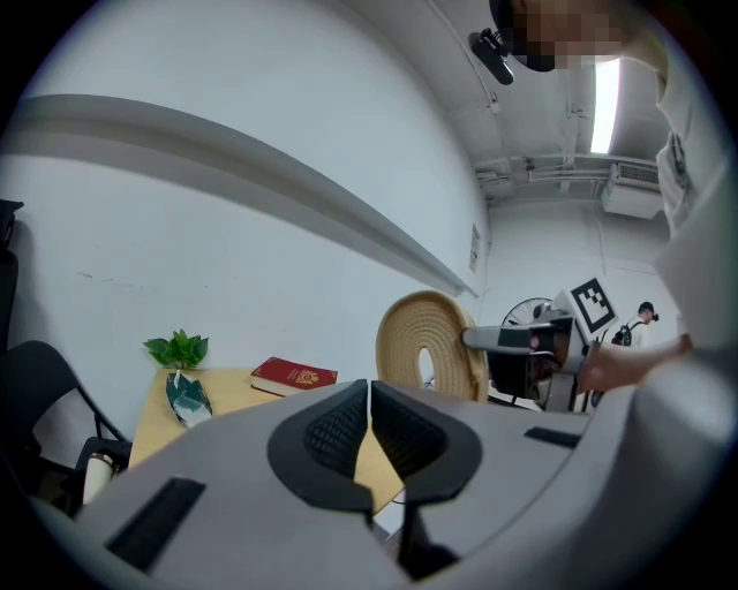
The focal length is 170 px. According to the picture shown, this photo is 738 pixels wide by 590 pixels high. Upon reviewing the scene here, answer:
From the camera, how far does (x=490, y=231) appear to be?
250.7 cm

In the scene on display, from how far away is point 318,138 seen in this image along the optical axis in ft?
1.597

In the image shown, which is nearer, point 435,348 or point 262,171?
point 435,348

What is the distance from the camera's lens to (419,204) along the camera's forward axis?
96.7cm

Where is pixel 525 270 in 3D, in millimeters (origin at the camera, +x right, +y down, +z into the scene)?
(2306, -365, 2058)

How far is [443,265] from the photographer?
1.323 m

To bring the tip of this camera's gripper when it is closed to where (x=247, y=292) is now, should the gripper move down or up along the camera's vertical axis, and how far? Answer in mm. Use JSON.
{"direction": "up", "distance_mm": 63}

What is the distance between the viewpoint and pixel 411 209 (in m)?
0.909

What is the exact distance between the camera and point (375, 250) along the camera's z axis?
960 mm

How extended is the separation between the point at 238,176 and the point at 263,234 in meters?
0.233

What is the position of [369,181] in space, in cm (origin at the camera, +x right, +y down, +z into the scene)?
(0.0, -49.2, 67.5)

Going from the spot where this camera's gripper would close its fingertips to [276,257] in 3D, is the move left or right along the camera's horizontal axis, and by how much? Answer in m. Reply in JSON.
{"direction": "left", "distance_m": 0.363}

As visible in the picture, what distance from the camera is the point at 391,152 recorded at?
753mm

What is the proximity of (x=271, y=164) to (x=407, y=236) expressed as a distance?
2.411 feet

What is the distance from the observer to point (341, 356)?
893 millimetres

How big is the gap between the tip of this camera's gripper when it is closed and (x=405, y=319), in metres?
0.154

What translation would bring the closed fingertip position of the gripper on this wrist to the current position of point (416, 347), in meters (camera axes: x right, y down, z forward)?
(0.059, 0.022, 0.127)

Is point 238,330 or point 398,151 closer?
point 238,330

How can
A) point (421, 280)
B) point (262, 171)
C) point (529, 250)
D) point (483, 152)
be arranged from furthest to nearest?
point (529, 250) → point (483, 152) → point (421, 280) → point (262, 171)

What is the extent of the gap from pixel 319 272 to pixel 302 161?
17.30 inches

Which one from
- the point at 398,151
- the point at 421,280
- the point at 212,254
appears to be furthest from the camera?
the point at 421,280

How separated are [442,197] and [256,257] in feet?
4.333

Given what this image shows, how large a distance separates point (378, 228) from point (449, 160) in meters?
1.160

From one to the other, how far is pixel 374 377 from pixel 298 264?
0.872 m

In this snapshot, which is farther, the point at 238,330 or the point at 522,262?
the point at 522,262

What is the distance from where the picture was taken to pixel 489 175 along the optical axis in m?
1.893

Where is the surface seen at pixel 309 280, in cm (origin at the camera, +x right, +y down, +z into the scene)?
(-25.7, -6.1, 71.9)
